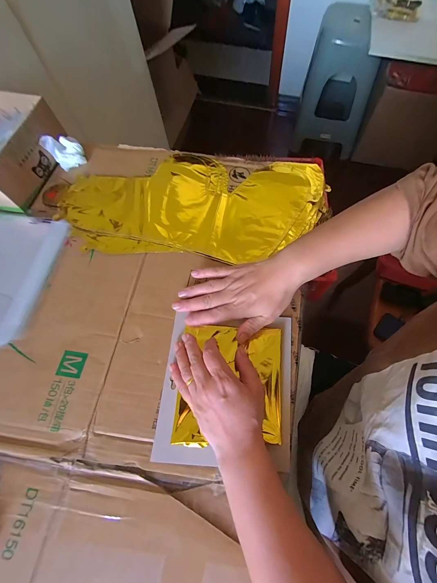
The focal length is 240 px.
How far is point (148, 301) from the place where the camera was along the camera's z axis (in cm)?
36.5

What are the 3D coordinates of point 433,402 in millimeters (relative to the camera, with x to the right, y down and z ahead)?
(183, 95, 177)

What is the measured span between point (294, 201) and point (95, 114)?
4.702ft

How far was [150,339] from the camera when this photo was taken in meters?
0.341

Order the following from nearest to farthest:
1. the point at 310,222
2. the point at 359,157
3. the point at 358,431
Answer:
1. the point at 358,431
2. the point at 310,222
3. the point at 359,157

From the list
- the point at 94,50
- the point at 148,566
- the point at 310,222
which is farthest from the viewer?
the point at 94,50

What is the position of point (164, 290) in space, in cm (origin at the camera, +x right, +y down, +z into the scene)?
(-7.6, 0.5, 36.9)

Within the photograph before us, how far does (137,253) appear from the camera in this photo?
0.401m

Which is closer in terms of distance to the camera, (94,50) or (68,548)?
(68,548)

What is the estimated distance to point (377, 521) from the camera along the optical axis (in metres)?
0.184

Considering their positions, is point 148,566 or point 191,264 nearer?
point 148,566

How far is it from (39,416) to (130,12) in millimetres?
1340

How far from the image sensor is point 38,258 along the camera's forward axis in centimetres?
42.0

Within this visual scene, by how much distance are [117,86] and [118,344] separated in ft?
4.750

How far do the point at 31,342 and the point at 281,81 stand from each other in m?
2.425

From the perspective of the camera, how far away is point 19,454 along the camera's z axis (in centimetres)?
29.3

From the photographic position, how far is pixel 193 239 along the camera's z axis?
403mm

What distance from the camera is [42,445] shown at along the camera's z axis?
0.965 feet

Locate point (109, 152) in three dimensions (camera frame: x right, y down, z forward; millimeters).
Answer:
(-198, -250, 513)

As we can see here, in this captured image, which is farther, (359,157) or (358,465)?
(359,157)

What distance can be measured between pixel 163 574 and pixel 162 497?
6.7 centimetres

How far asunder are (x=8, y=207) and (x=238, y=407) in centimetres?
49.4

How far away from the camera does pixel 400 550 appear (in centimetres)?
14.8
